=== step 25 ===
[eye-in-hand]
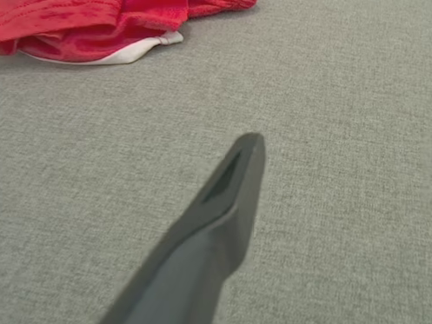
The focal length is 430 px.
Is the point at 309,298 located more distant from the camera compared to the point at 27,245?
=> nope
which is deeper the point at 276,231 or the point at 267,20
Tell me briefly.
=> It's the point at 267,20.
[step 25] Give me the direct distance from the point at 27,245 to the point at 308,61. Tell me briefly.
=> The distance is about 18.0 cm.
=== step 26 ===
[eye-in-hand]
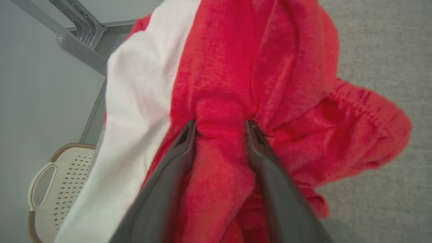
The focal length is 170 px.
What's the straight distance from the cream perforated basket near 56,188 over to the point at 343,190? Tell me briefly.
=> roughly 62.4 cm
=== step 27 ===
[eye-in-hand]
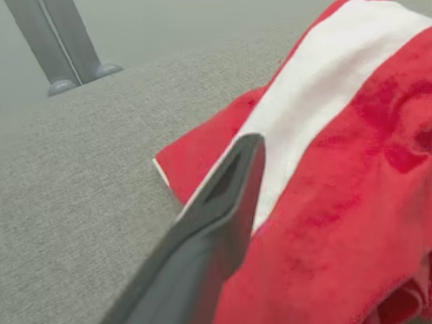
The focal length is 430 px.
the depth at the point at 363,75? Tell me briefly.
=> Maybe 14.2 cm.
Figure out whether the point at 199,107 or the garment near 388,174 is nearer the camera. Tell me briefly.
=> It's the garment near 388,174.
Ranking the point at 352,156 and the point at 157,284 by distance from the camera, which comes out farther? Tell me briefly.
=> I think the point at 352,156.
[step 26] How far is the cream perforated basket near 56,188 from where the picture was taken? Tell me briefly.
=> That's 42.5 cm.
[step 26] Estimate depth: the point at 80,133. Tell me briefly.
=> It's roughly 47.9 cm from the lens.
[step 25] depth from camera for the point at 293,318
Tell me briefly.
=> 16.8 cm from the camera.
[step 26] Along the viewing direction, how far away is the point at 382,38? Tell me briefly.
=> That's 9.6 cm.
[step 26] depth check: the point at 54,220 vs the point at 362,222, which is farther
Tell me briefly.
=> Looks like the point at 54,220.
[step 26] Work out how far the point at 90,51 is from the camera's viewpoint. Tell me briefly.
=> I'd estimate 44.1 cm.
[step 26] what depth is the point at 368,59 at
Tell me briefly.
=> Its depth is about 9.4 cm.
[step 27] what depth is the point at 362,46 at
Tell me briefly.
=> Somewhere near 14.3 cm.
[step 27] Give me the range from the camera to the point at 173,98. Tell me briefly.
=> The point at 173,98 sits about 32.5 cm away.
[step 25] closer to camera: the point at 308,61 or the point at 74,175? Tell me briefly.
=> The point at 74,175 is nearer.
